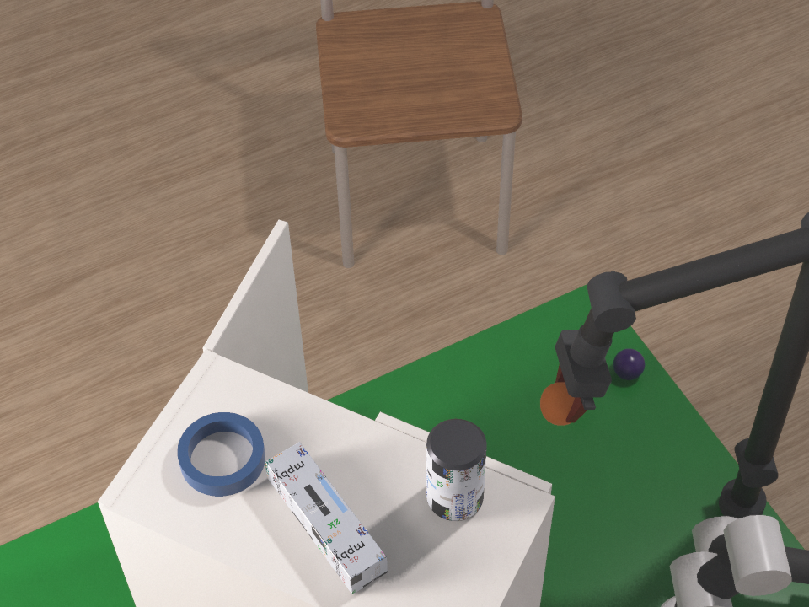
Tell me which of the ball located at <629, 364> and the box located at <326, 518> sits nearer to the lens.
The box.
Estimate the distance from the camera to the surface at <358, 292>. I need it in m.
3.55 m.
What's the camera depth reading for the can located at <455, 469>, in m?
1.59 m.
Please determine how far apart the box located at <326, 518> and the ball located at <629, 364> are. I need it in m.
1.08 m.
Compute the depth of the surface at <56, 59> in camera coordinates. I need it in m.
4.05 m.
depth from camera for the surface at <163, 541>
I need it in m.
1.69 m.
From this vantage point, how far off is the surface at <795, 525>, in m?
3.15 m.
